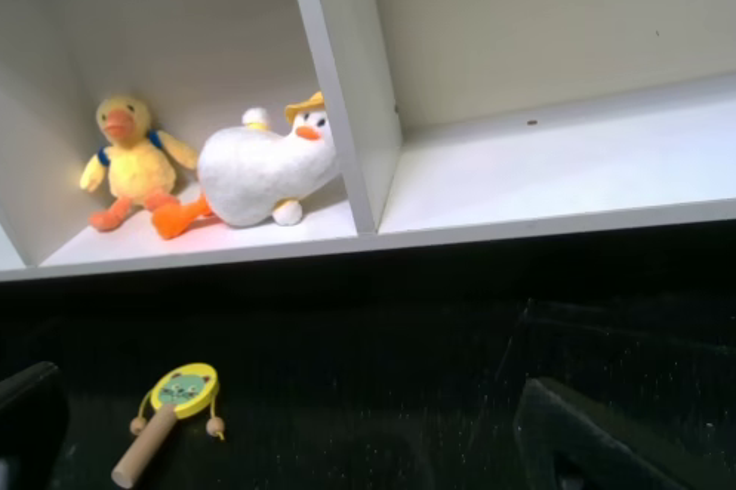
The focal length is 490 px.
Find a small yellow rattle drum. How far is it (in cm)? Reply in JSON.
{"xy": [184, 393], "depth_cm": 34.2}
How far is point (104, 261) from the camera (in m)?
0.407
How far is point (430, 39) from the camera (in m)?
0.432
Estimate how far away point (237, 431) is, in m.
0.317
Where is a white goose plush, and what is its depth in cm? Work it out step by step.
Position in the image: (262, 169)
Opposite edges: (229, 127), (254, 223)
Span in pixels = sqrt((254 - 229)^2 + (223 - 127)^2) = 99 px
Physical span: about 7.6 cm
Depth = focal length * physical span / span in pixels = 490 * 7.6 / 99 = 37.6 cm
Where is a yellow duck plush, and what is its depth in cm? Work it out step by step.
Position in the image: (134, 159)
Opposite edges: (91, 158), (175, 178)
Span in pixels = sqrt((175 - 91)^2 + (178 - 158)^2) = 86 px
Physical span: about 8.9 cm
Depth = focal length * physical span / span in pixels = 490 * 8.9 / 86 = 50.7 cm
